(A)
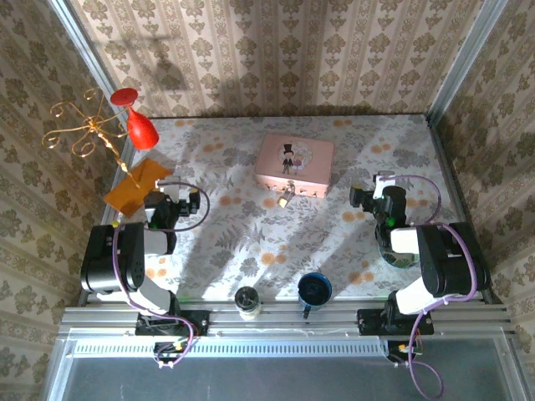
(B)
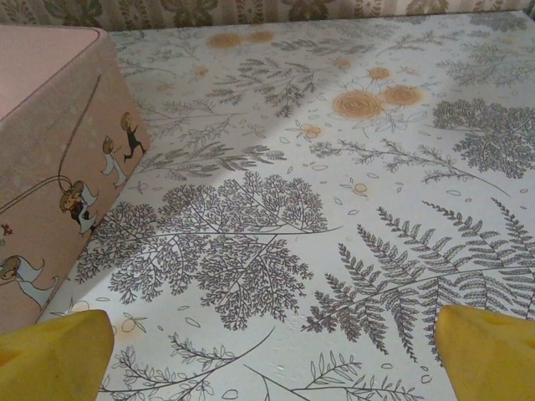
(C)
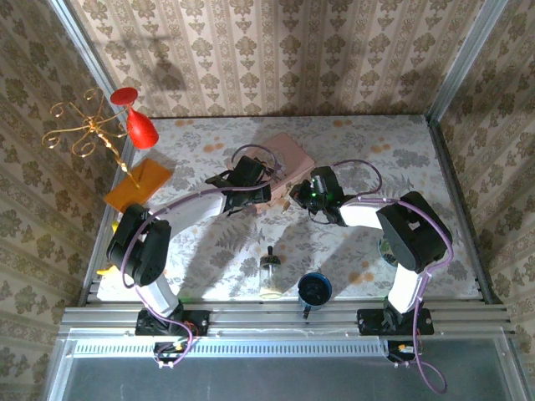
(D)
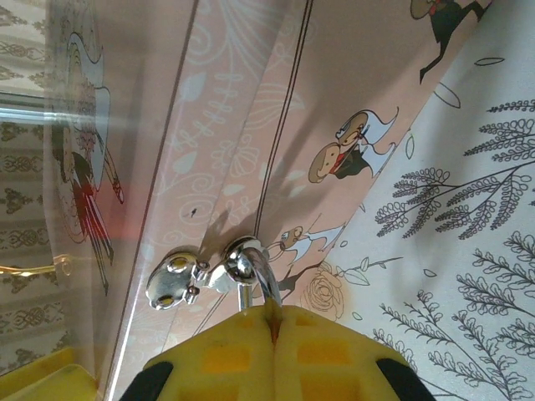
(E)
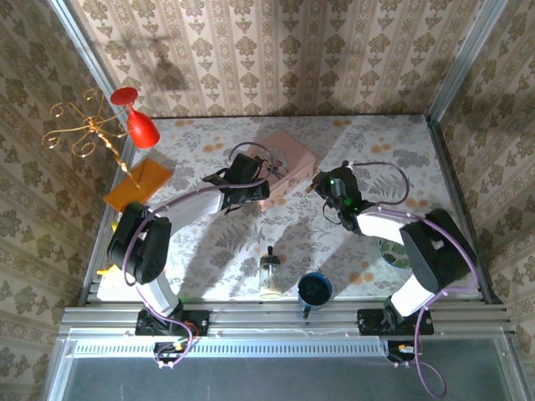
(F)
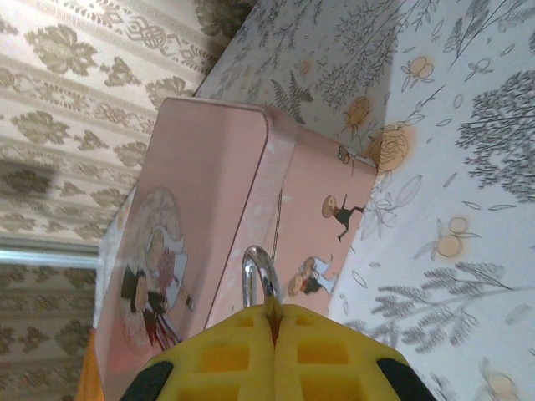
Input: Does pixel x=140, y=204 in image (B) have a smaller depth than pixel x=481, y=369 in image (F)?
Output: no
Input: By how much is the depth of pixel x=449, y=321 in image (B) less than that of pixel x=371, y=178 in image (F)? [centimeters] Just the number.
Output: 11
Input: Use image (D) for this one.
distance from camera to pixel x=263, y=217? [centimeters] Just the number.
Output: 10
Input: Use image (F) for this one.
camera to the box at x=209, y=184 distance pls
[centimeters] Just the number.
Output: 18
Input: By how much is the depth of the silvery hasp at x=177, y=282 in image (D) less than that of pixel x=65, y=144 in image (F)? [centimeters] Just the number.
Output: 42
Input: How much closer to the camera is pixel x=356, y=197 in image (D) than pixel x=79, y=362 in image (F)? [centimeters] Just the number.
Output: 54
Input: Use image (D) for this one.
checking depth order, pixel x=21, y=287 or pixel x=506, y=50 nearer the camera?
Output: pixel x=506, y=50
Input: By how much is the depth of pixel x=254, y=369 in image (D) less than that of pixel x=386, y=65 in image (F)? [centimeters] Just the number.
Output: 15
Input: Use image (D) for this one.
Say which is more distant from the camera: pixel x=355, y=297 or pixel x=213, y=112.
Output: pixel x=355, y=297
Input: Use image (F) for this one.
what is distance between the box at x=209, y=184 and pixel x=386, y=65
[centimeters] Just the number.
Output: 14
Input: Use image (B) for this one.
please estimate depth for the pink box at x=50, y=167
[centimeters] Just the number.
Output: 16
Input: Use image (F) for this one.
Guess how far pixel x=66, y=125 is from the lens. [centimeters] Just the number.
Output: 47
